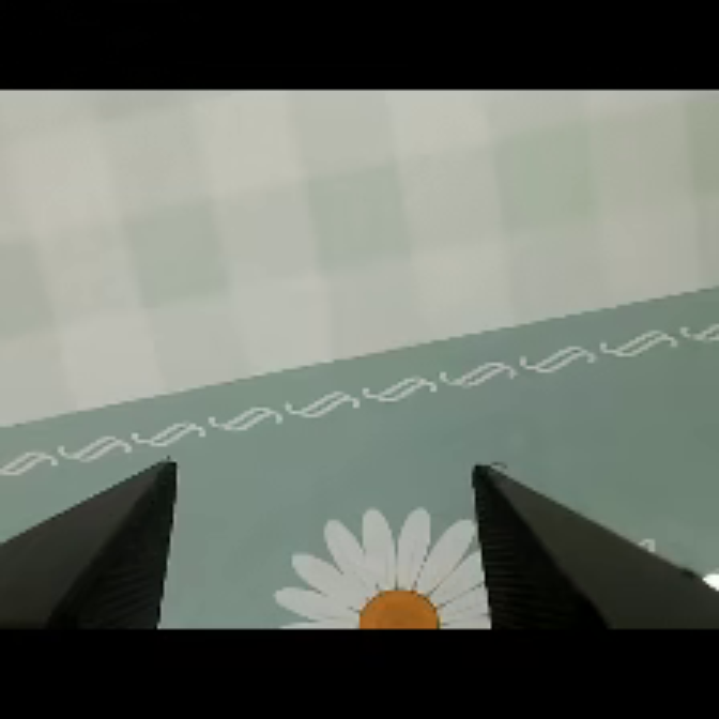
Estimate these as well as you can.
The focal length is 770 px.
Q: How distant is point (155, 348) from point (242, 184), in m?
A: Taking depth into account, point (242, 184) and point (155, 348) are 0.080 m apart.
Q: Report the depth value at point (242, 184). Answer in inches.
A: The range from the camera to point (242, 184) is 12.6 in.
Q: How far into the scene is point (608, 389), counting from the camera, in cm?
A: The estimated depth of point (608, 389) from the camera is 33.9 cm.
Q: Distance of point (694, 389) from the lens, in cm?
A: The camera is separated from point (694, 389) by 33.8 cm.
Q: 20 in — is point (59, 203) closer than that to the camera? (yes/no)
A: Yes
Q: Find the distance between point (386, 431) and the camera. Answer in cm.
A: Point (386, 431) sits 34.4 cm from the camera.
